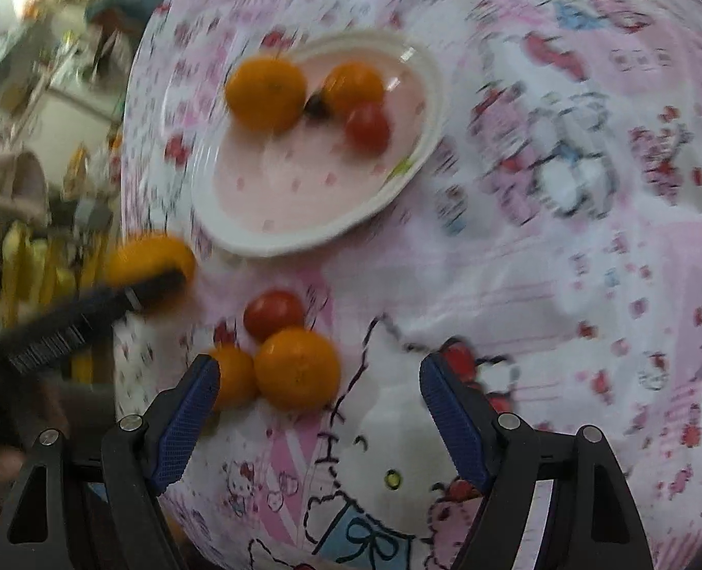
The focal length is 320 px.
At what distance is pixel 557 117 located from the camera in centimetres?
12.8

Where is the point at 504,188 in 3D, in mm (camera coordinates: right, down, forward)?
(78, -47, 141)

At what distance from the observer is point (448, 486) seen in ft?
0.365

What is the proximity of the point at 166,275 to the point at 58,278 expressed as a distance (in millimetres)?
1722

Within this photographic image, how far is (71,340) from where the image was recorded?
88 mm

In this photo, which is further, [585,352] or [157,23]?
[157,23]

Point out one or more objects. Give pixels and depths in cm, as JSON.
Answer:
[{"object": "pink Hello Kitty cloth", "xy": [564, 190], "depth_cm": 12.7}, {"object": "tomato", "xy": [274, 314], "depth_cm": 16.9}]

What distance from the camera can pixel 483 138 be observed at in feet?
0.487

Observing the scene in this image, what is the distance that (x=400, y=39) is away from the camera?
173 mm

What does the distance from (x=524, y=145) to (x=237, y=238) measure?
0.175 metres

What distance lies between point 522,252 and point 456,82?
0.118 metres

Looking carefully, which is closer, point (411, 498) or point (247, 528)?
point (411, 498)

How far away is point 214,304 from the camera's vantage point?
212 millimetres

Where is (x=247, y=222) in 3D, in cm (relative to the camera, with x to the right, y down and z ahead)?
(-6.8, -4.1, 20.0)

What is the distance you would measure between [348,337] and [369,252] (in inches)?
1.86

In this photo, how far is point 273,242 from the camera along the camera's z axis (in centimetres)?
17.2

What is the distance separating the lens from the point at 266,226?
0.197 metres

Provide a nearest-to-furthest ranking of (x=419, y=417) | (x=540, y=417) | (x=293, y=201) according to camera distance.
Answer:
(x=540, y=417) → (x=419, y=417) → (x=293, y=201)
